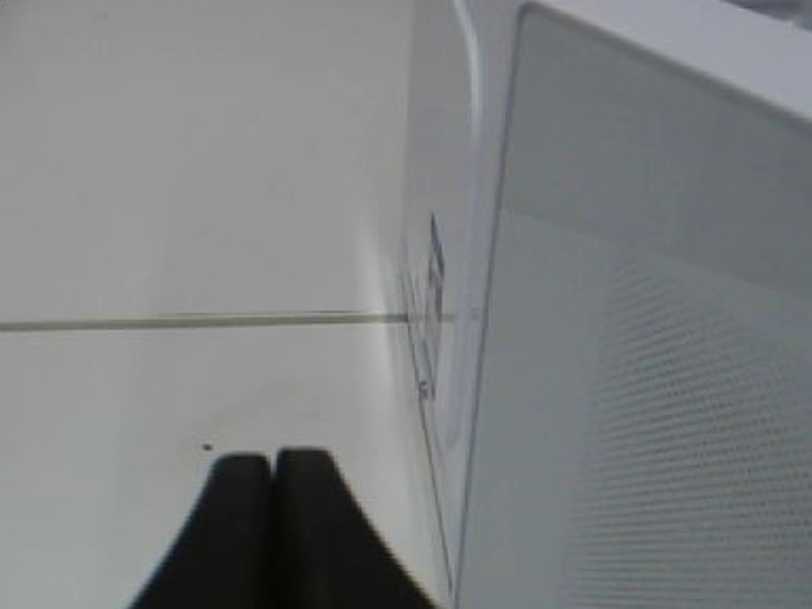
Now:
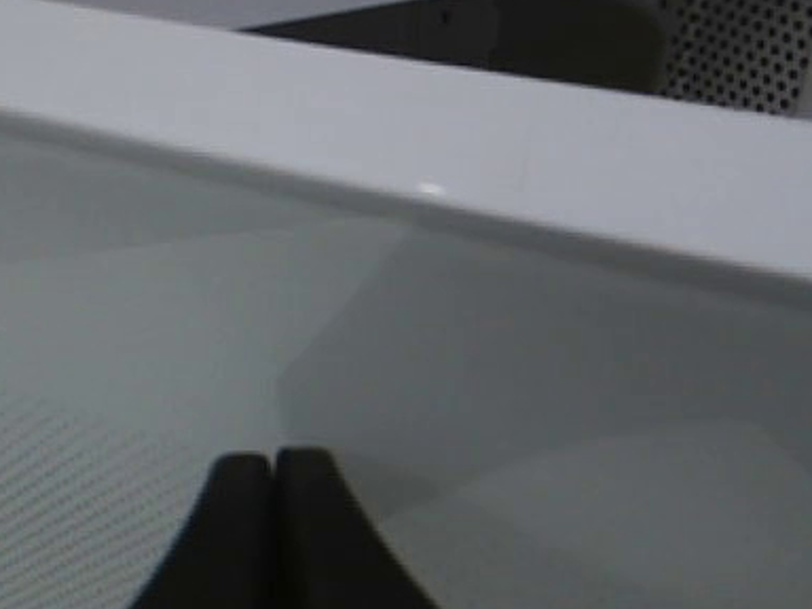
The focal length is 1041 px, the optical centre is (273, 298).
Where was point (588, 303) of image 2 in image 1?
out of view
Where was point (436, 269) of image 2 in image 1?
out of view
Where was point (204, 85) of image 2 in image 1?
out of view
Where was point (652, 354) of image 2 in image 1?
out of view
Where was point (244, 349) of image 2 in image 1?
out of view
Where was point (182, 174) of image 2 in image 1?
out of view
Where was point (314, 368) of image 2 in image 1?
out of view
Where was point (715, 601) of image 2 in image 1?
out of view
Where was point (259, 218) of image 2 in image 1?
out of view
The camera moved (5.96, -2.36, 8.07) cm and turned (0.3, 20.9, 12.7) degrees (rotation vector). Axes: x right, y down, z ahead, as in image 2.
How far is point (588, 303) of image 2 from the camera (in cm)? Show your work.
Same point in image 1: out of view, so can't triangulate
Depth ≈ 9.9 cm
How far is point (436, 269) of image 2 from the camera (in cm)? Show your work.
Same point in image 1: out of view, so can't triangulate
Depth ≈ 10.4 cm
